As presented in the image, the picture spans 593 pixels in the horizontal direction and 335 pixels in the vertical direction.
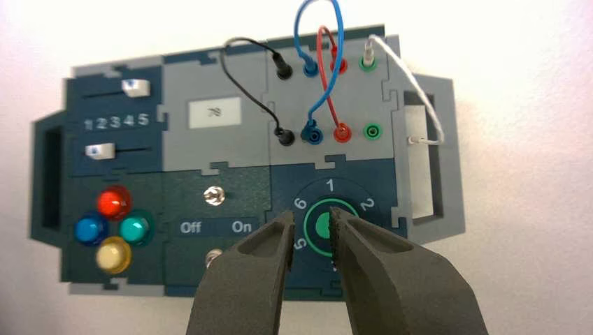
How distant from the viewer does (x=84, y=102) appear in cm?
28.3

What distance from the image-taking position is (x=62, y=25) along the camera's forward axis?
0.405 metres

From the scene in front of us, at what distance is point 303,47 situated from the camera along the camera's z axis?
0.830 ft

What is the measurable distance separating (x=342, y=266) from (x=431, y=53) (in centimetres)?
28.2

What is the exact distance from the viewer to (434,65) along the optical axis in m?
0.313

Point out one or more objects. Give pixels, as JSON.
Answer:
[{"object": "green knob", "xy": [323, 224]}]

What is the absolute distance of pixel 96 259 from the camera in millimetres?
269

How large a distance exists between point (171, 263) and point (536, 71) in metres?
0.394

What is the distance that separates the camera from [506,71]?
0.300 m

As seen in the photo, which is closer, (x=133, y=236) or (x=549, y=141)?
(x=133, y=236)

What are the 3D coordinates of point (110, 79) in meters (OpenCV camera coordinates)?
(-0.175, -0.082, 0.280)

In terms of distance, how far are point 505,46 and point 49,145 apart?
471 mm

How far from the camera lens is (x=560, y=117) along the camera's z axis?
28.8cm

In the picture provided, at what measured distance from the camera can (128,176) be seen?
0.882 ft

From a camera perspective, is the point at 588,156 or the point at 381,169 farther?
the point at 588,156

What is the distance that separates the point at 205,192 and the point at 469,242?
0.846 feet

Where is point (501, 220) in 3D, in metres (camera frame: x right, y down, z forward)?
(0.202, 0.054, 0.290)

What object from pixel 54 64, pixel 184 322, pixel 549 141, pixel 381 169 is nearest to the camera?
pixel 381 169
